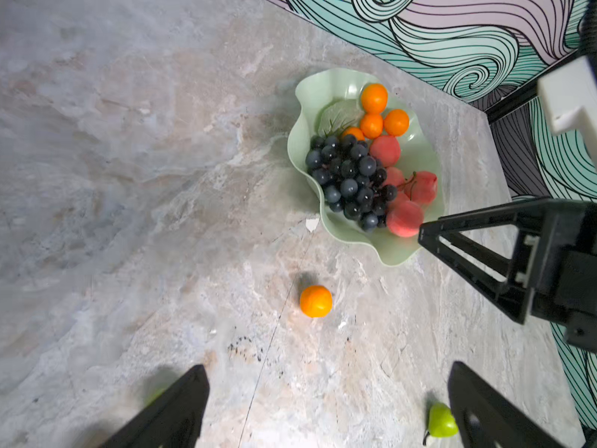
closer_to_gripper the part-filled fruit bowl at (363, 154) or the mint-green fruit bowl at (335, 84): the part-filled fruit bowl
claw tip to the orange at (316, 297) distance: 5.9 in
